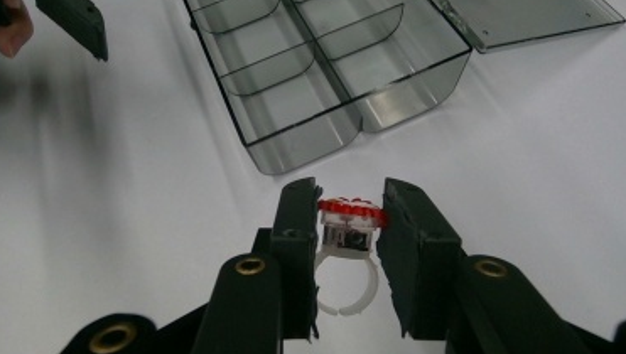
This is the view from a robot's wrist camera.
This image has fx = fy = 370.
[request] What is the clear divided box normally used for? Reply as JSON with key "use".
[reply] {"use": "sorting and storing small items"}
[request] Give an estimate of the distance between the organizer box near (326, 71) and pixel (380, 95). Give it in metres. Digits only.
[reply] 0.067
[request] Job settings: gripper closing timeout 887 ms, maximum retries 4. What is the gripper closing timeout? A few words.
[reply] 887 ms
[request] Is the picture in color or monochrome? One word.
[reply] Color
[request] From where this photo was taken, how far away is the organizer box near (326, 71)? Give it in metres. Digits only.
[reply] 0.237
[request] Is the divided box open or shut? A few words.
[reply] It is open.
